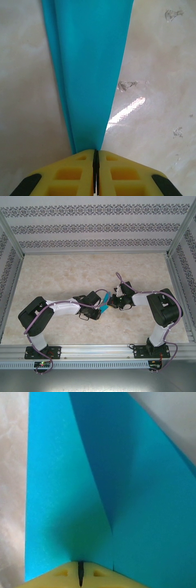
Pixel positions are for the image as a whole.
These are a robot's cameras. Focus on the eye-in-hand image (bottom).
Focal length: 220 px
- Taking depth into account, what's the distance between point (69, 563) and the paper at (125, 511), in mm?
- 36 millimeters.
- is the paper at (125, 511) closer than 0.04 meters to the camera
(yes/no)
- No.
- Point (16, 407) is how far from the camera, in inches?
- 3.9 inches.
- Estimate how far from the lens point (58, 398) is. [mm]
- 71 millimeters.
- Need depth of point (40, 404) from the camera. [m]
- 0.076 meters.
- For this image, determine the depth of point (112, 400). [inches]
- 2.4 inches.
